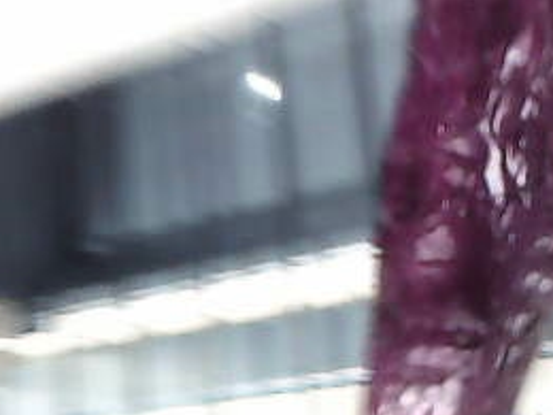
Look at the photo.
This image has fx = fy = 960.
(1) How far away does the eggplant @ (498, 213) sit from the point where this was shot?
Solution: approximately 14.7 cm
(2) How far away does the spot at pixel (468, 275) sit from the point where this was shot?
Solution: approximately 14.8 cm
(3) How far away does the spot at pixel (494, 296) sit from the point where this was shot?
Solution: approximately 14.8 cm
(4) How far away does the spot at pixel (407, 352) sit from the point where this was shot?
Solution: approximately 15.3 cm
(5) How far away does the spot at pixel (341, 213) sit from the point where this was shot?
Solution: approximately 27.2 cm
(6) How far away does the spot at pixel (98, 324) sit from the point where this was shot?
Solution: approximately 31.3 cm
